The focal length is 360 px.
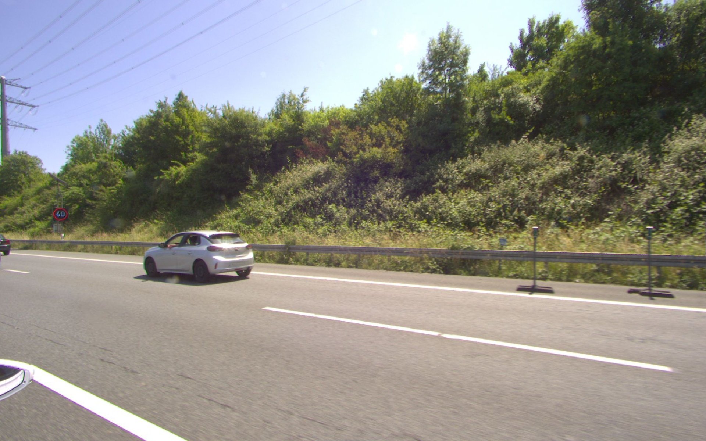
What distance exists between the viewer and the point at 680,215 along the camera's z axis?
1195 centimetres

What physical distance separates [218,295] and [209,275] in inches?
82.9

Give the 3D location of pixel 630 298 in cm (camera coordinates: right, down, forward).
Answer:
(602, 148, 784)

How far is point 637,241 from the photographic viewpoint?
1063cm

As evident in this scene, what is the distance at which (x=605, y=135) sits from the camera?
17393 mm

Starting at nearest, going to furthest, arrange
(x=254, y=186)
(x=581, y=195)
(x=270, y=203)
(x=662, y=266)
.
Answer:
(x=662, y=266)
(x=581, y=195)
(x=270, y=203)
(x=254, y=186)

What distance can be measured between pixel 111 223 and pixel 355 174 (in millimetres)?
24422

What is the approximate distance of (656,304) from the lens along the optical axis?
23.5 ft

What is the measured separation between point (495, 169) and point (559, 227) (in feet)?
17.1

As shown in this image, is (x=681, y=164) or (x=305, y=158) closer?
(x=681, y=164)

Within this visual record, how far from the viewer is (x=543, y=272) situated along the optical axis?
11.0 m

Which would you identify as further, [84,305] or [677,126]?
[677,126]

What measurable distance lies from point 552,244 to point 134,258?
19397 millimetres

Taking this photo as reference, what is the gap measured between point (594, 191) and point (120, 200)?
38861 mm

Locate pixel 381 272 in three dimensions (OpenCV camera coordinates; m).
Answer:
(1.00, 1.52, 12.68)

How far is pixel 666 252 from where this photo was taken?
32.7ft

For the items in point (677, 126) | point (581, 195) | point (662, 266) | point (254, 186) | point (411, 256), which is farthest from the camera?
point (254, 186)

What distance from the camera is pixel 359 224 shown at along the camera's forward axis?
18.8m

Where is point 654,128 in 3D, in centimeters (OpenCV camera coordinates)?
(1358, -428, 1629)

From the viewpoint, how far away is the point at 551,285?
31.4ft

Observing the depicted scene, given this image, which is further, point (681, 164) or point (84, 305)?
point (681, 164)

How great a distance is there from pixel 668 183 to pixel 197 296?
51.0 ft

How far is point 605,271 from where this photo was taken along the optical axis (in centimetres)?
1020
